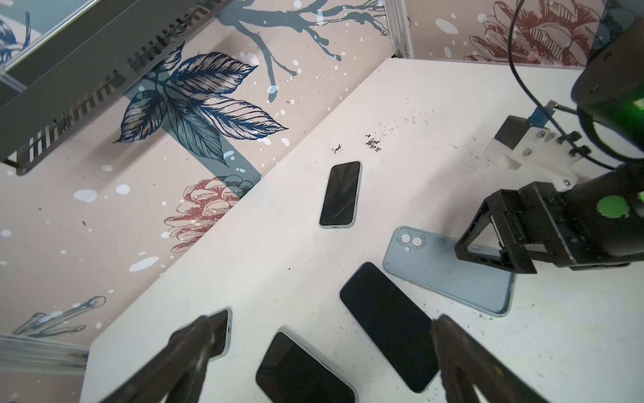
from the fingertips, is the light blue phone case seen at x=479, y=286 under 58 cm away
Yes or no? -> yes
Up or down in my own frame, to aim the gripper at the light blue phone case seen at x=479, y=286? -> down
